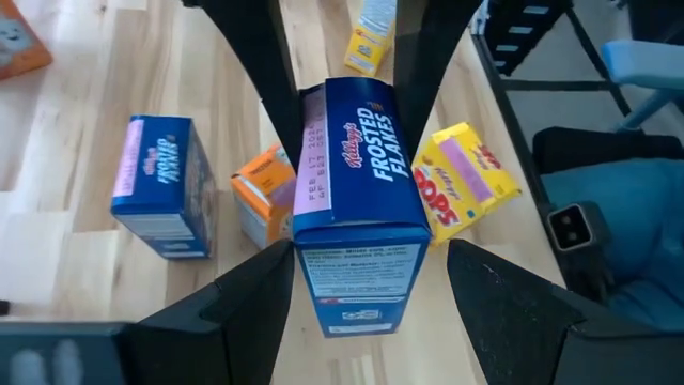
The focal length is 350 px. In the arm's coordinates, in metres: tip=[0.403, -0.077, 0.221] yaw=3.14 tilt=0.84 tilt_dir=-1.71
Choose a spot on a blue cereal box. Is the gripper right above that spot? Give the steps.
Blue cereal box: at (359, 222)
Going straight down, the gripper lands at: (376, 255)
Offset right in the image ≈ -0.007 m
Offset up in the image ≈ 0.007 m
Image right, in the arm's axes = (cos(yaw), sin(yaw)) = (cos(3.14), sin(3.14)) = (-1.000, 0.002)
Image up, in the arm's axes = (-sin(yaw), cos(yaw)) = (-0.002, -1.000)
Move = offset right × image right + offset up × image up = -0.007 × (-1.000, 0.002) + 0.007 × (-0.002, -1.000) = (0.007, -0.007) m
New position = tip + move = (0.403, -0.077) + (0.007, -0.007) = (0.410, -0.084) m
Distance to move = √(0.007² + (-0.007)²) = 0.010 m
Lined up (within 0.02 m)? 0.010 < 0.02, so yes
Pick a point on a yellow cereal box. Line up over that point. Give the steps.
Yellow cereal box: at (371, 33)
Going straight down, the gripper lands at: (376, 255)
Offset right in the image ≈ 0.045 m
Offset up in the image ≈ 0.315 m
Image right, in the arm's axes = (cos(yaw), sin(yaw)) = (cos(3.14), sin(3.14)) = (-1.000, 0.002)
Image up, in the arm's axes = (-sin(yaw), cos(yaw)) = (-0.002, -1.000)
Move = offset right × image right + offset up × image up = 0.045 × (-1.000, 0.002) + 0.315 × (-0.002, -1.000) = (-0.046, -0.315) m
New position = tip + move = (0.403, -0.077) + (-0.046, -0.315) = (0.357, -0.392) m
Distance to move = √((-0.046)² + (-0.315)²) = 0.318 m
Lined up before moving (within 0.02 m)? 0.318 ≥ 0.02, so no
